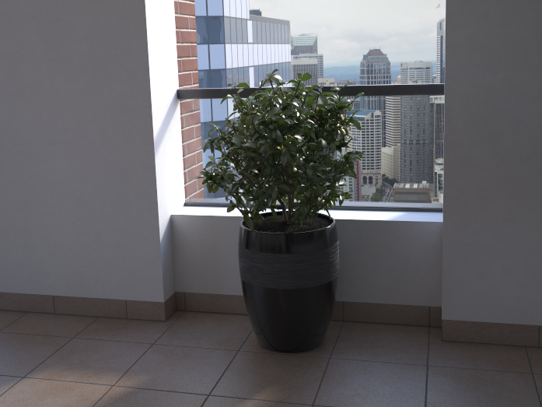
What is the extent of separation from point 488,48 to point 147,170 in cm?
160

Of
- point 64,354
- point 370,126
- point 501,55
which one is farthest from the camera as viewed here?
point 370,126

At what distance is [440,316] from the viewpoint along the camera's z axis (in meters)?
3.19

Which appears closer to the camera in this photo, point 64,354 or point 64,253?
point 64,354

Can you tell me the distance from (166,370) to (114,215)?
2.73 feet

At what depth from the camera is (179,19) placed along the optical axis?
3.45 meters

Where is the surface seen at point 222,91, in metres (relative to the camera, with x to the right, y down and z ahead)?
(-0.24, -0.55, 3.38)

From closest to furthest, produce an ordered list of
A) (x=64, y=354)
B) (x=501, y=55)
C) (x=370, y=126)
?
(x=501, y=55) → (x=64, y=354) → (x=370, y=126)

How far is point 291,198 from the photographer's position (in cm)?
302

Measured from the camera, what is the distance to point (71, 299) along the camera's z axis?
3.47 metres

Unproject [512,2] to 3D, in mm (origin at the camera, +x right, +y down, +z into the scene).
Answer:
(949, -787, 2688)

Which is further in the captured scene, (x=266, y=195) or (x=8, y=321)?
(x=8, y=321)

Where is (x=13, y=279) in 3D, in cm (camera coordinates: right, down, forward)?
(-132, 39, 353)

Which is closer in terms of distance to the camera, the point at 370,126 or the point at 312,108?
the point at 312,108

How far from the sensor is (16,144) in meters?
3.36

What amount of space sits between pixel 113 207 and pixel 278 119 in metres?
1.14

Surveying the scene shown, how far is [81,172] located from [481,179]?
6.04 ft

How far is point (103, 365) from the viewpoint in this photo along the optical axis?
292 centimetres

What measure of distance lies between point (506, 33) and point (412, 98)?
0.58 metres

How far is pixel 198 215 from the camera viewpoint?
3.37m

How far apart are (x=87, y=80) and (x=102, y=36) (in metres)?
0.22

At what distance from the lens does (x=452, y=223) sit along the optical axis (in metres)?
2.94

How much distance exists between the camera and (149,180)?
127 inches
